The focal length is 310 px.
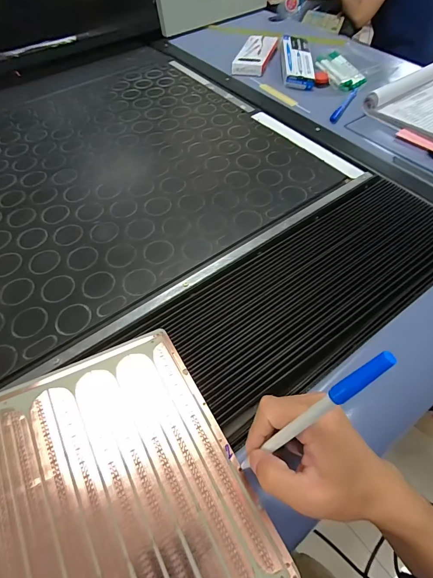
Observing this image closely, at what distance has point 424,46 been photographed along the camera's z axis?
1.32 metres

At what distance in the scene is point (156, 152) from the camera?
0.55 m

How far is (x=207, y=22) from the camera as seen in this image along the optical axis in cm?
86.8

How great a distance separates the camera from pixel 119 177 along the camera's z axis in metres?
0.52

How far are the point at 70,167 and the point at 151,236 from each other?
0.795 feet

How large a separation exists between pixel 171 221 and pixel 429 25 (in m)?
1.59

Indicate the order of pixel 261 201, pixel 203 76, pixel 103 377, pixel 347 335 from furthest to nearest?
pixel 203 76 → pixel 261 201 → pixel 347 335 → pixel 103 377

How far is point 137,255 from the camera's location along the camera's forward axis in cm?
42.6

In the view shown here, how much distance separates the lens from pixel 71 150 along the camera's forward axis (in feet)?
1.90

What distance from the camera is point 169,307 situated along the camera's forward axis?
37.4 centimetres

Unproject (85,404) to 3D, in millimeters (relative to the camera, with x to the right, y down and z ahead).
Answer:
(-121, 106, 291)

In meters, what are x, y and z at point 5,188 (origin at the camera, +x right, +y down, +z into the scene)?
(-0.356, -0.170, 0.527)

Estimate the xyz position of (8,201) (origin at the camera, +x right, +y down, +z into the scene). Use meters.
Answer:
(-0.337, -0.142, 0.507)

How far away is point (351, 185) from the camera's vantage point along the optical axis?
1.562 ft

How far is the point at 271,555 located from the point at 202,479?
0.07m

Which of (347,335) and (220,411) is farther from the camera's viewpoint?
(347,335)

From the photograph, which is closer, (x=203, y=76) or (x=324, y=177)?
(x=324, y=177)

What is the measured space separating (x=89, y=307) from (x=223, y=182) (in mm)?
282

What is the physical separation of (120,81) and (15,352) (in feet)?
2.20

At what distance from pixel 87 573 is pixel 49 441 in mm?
98

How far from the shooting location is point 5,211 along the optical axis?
49.2 cm

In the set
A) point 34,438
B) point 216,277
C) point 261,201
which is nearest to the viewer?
point 34,438

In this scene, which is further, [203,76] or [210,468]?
[203,76]
